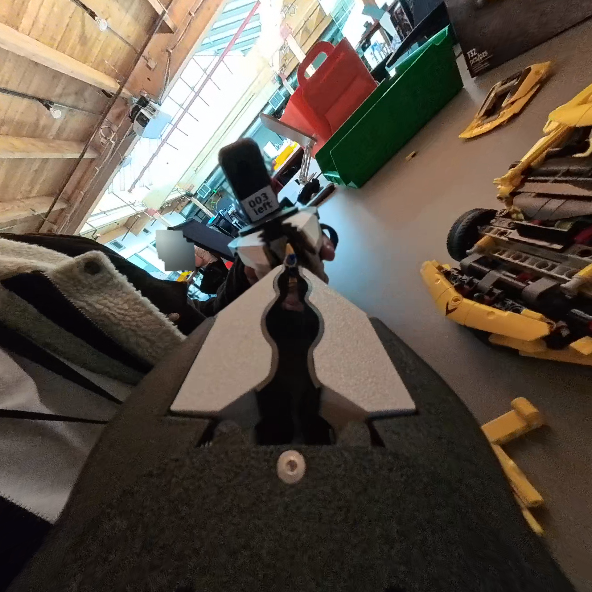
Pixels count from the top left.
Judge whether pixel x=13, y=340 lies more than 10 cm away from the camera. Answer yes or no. Yes
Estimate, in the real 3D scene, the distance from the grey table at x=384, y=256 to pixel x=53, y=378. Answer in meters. Approx. 0.369 m
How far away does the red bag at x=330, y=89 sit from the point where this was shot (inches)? Approx. 36.9 in
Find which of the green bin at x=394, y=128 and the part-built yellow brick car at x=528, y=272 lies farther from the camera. The green bin
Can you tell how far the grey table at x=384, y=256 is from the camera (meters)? Approx. 0.315 m
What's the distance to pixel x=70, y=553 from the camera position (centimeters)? Approx. 4.1 cm
